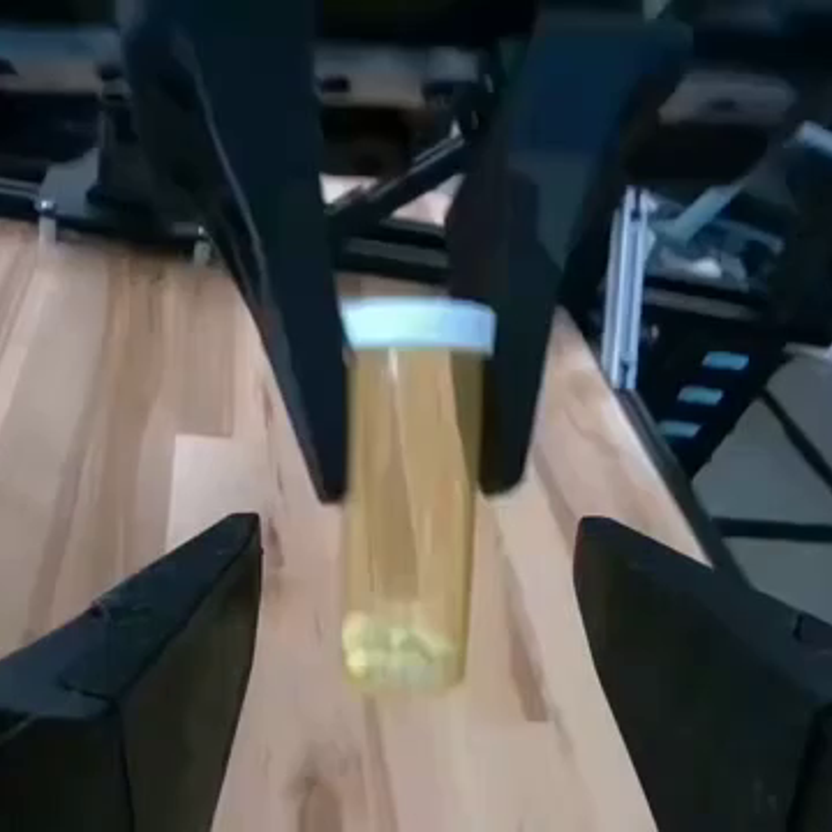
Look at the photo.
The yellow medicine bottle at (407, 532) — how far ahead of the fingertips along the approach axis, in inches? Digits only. 0.4
